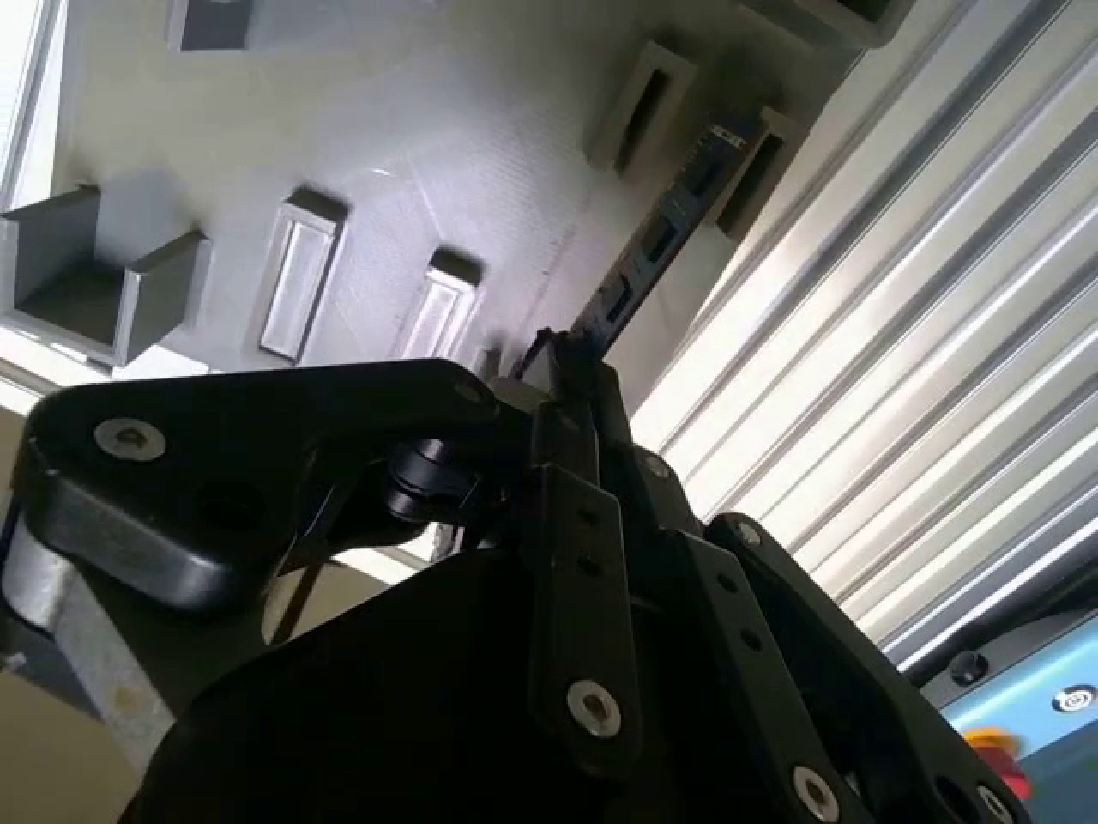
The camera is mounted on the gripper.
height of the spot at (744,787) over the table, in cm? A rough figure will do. Its height is 18 cm.
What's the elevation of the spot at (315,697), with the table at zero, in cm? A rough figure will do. Its height is 18 cm.
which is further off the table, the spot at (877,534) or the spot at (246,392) The spot at (246,392) is higher.
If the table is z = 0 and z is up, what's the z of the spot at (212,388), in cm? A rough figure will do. Its height is 15 cm.
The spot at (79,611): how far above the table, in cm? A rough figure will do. Its height is 17 cm.
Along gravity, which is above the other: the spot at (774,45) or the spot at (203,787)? The spot at (203,787) is higher.
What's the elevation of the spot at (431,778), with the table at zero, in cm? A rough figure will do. Its height is 18 cm.
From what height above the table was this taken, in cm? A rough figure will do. The camera is at 22 cm.
